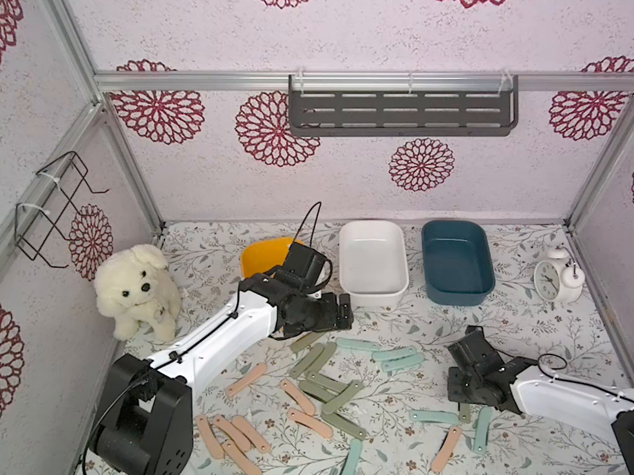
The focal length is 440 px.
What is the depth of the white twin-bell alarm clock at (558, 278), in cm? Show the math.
Edge pixels: (540, 260), (576, 297)
Actual size ≈ 11.7 cm
Size in the image = √((576 - 540)² + (297 - 260)²) = 52 px
Distance = focal length × actual size / size in the image = 440 × 11.7 / 52 = 99.0 cm
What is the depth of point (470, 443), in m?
0.860
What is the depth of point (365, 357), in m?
0.974
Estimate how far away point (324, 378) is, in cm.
93.1
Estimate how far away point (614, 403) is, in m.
0.507
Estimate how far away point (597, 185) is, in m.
1.153
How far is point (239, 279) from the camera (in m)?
1.117
